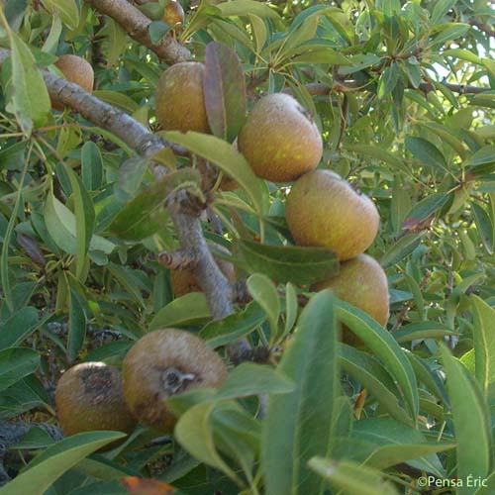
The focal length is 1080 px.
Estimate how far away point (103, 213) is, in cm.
51.0
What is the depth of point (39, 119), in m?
0.420
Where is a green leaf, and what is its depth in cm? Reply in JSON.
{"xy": [468, 422], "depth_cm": 34.5}
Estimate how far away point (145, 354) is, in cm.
35.6
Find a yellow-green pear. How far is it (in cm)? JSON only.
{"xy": [331, 215], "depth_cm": 39.8}
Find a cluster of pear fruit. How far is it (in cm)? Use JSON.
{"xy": [308, 196], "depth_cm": 40.2}
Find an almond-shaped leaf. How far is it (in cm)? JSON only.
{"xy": [382, 349], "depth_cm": 38.3}
